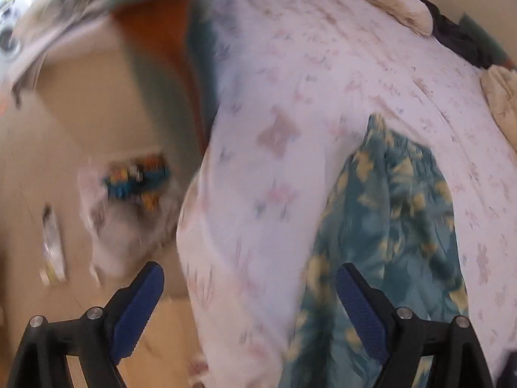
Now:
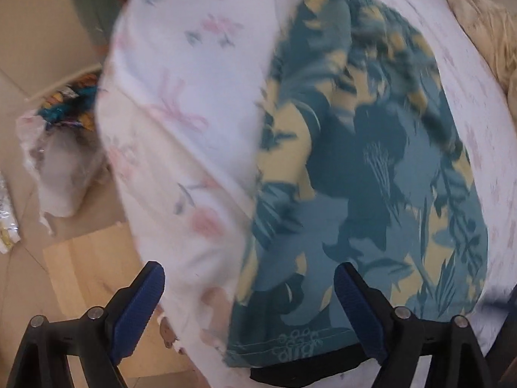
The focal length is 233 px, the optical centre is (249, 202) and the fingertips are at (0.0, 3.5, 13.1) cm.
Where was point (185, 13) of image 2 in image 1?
[254, 178]
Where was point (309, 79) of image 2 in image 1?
[344, 252]
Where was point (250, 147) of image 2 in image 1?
[292, 308]
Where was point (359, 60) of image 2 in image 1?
[384, 225]
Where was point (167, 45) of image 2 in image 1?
[241, 215]
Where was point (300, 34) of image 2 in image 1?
[340, 209]
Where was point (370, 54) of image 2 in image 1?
[395, 214]
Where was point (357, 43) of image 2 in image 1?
[386, 205]
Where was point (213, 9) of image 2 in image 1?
[277, 173]
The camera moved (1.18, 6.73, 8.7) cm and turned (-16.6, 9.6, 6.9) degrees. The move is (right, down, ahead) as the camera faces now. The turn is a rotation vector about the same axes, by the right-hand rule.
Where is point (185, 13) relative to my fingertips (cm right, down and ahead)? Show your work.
In image 1: (254, 178)
Lens distortion: too large to triangulate
Estimated depth ~ 14.7 cm
Right of the camera ~ -5.5 cm
Down from the camera ~ -16.3 cm
From the fingertips = (right, down, depth) - fingertips = (-5.5, -16.3, 14.7) - (0.0, 3.5, 13.1) = (-5.5, -19.8, 1.6) cm
Between the fingers? no
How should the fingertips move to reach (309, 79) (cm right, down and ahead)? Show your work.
In image 1: (344, 252)
Lens distortion: too large to triangulate
Estimated depth ~ 14.2 cm
Right of the camera ~ 4.2 cm
Down from the camera ~ -8.6 cm
From the fingertips = (right, down, depth) - fingertips = (4.2, -8.6, 14.2) - (0.0, 3.5, 13.1) = (4.2, -12.1, 1.1) cm
Between the fingers? no
